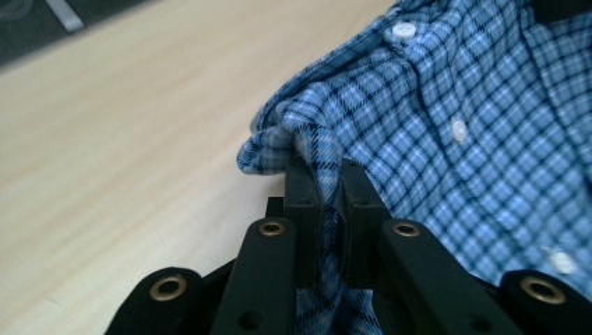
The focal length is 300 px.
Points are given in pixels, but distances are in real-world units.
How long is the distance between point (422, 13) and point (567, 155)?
5.38 inches

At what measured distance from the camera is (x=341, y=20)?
281 mm

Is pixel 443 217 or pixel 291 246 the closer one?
pixel 291 246

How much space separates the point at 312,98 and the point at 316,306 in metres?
0.065

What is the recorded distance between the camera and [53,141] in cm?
21.4

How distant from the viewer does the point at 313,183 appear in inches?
3.66

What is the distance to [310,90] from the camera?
0.105 meters

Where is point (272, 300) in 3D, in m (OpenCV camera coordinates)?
(-0.004, 0.023, 0.052)

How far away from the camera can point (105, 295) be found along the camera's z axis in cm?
15.7

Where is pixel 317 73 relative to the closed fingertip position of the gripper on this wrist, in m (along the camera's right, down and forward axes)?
(-0.001, -0.043, 0.002)

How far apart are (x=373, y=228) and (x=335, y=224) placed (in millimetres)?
15

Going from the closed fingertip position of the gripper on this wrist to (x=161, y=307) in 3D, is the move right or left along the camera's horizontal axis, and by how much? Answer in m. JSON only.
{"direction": "left", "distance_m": 0.035}

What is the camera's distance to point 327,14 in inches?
11.27

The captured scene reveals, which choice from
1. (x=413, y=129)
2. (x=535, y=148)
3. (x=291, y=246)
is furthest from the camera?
(x=535, y=148)

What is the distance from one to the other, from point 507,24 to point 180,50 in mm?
240

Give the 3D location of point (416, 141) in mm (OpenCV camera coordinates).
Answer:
(60, -13, 151)

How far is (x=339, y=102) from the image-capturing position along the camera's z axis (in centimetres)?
10.8

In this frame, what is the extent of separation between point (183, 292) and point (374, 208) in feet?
0.158

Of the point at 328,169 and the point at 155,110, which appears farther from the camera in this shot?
the point at 155,110

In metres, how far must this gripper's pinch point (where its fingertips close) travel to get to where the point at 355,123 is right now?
0.028

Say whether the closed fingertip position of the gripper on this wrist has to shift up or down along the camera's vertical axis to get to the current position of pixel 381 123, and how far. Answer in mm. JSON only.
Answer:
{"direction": "up", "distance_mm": 26}

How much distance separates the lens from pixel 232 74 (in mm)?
245

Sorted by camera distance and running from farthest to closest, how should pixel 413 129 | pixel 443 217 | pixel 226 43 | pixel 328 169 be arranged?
pixel 226 43 > pixel 443 217 > pixel 413 129 > pixel 328 169

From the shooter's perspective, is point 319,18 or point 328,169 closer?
point 328,169

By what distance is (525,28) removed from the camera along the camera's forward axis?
0.560ft

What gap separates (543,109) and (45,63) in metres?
0.389

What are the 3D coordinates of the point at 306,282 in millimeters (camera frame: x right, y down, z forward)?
(3, 31, 82)
